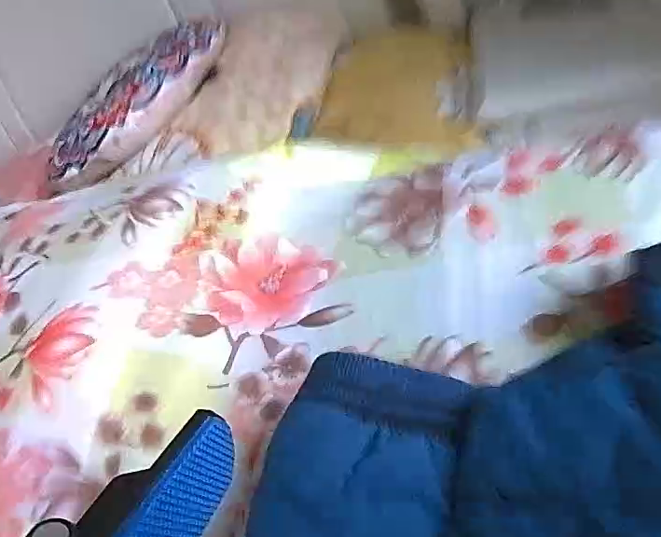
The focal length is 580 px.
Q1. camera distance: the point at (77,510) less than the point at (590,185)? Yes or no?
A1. yes

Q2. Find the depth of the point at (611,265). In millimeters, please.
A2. I'd say 248 mm.

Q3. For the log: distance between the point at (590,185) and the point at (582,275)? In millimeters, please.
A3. My estimate is 68 mm.

